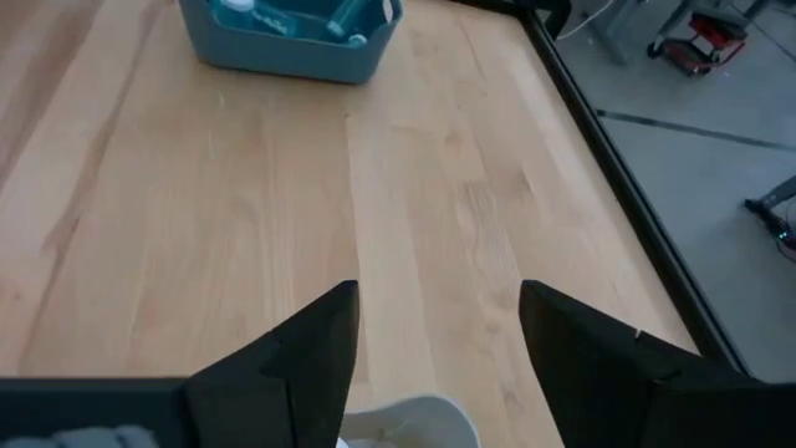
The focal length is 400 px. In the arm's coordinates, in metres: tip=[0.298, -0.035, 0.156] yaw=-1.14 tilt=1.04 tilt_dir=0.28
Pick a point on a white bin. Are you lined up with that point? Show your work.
White bin: pixel (424, 422)
Spot straight below the gripper: (360, 402)
Gap right in the picture: about 0.030 m
Gap up in the picture: about -0.008 m
Picture right, in the arm's axes = (cos(yaw), sin(yaw)) = (cos(-1.14), sin(-1.14)) = (0.418, -0.909)
Picture up, in the arm's axes = (-sin(yaw), cos(yaw)) = (0.909, 0.418)
Move = gap right * picture right + gap up * picture up = 0.030 * (0.418, -0.909) + (-0.008) * (0.909, 0.418) = (0.005, -0.031) m
Target = tip + move = (0.298, -0.035) + (0.005, -0.031) = (0.303, -0.066) m
Distance to move = sqrt(0.005^2 + (-0.031)^2) = 0.031 m
Lined up (within 0.02 m)? 0.031 >= 0.02, so no
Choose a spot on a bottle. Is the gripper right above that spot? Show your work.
Bottle: pixel (343, 19)
Spot straight below the gripper: (360, 402)
Gap right in the picture: about -0.044 m
Gap up in the picture: about 0.411 m
Picture right, in the arm's axes = (cos(yaw), sin(yaw)) = (cos(-1.14), sin(-1.14)) = (0.418, -0.909)
Picture up, in the arm's axes = (-sin(yaw), cos(yaw)) = (0.909, 0.418)
Move = gap right * picture right + gap up * picture up = -0.044 * (0.418, -0.909) + 0.411 * (0.909, 0.418) = (0.355, 0.212) m
Target = tip + move = (0.298, -0.035) + (0.355, 0.212) = (0.653, 0.177) m
Distance to move = sqrt(0.355^2 + 0.212^2) = 0.413 m
Lined up (within 0.02 m)? 0.413 >= 0.02, so no
